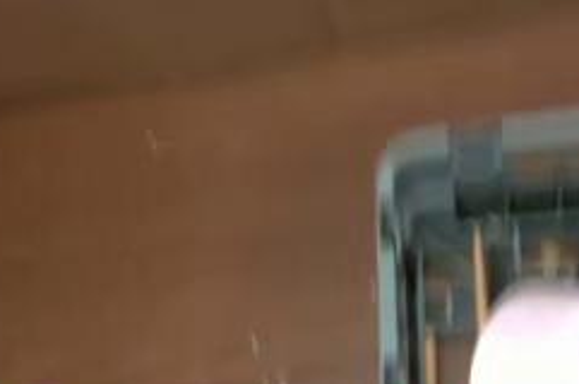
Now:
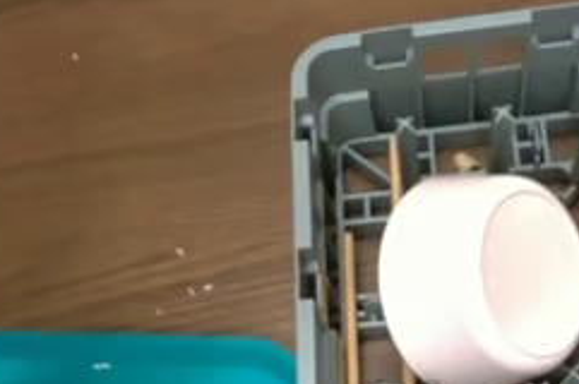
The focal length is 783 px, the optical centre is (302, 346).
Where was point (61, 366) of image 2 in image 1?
out of view
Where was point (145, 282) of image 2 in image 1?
[219, 373]
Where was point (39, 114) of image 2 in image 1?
[116, 199]
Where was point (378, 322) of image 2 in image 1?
out of view
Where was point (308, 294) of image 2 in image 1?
out of view
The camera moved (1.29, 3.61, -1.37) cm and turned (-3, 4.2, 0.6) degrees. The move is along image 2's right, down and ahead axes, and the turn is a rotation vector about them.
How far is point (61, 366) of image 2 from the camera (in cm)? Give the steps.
Match in image 1: out of view, so can't triangulate
Estimated depth: about 52.0 cm
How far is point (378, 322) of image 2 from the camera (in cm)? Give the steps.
Match in image 1: out of view, so can't triangulate
Estimated depth: about 47.2 cm
